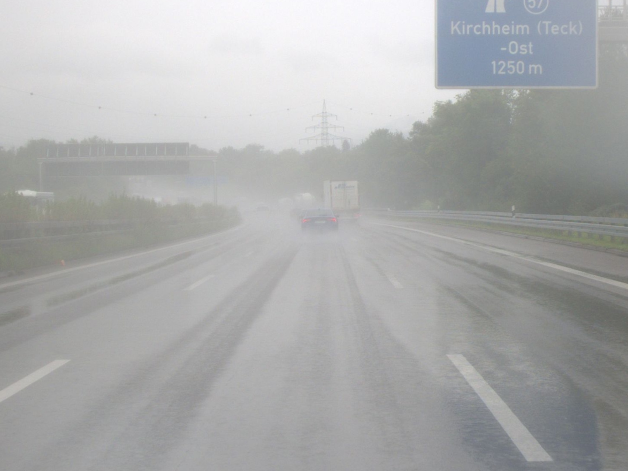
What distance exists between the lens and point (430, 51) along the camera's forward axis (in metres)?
49.6

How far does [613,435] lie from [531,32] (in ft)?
45.2

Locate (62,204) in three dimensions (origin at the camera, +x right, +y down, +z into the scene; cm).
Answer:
(-742, -90, 4394)

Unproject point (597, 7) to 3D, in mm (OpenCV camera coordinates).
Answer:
(9501, -7614, 49385)

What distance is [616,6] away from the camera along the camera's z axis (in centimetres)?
4922

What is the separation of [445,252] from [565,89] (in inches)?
267

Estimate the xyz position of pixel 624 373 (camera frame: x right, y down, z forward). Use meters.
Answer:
(10.49, 4.64, 49.76)

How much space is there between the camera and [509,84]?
49467mm

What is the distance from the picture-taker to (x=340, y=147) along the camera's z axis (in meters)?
49.9

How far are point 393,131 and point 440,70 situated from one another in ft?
8.50

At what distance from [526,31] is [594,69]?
2611 mm

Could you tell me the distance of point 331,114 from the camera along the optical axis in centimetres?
4990

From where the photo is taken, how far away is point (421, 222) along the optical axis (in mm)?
50044

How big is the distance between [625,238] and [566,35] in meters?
7.04

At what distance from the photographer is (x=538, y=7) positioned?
162ft

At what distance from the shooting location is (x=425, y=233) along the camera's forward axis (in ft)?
164

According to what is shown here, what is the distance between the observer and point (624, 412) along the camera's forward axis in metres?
49.6

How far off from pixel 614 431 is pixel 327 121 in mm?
14170
